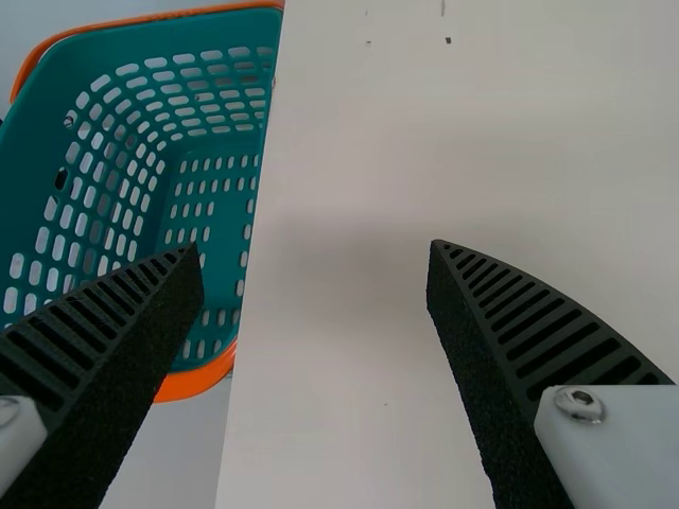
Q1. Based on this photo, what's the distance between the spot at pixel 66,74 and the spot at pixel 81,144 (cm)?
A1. 7.1

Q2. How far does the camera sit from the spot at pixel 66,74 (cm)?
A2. 42.8

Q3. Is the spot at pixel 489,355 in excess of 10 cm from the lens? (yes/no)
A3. no

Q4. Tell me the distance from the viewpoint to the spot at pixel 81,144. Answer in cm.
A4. 44.3

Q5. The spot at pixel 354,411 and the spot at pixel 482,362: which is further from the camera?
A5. spot at pixel 354,411

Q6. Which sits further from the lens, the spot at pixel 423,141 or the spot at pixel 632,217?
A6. spot at pixel 423,141

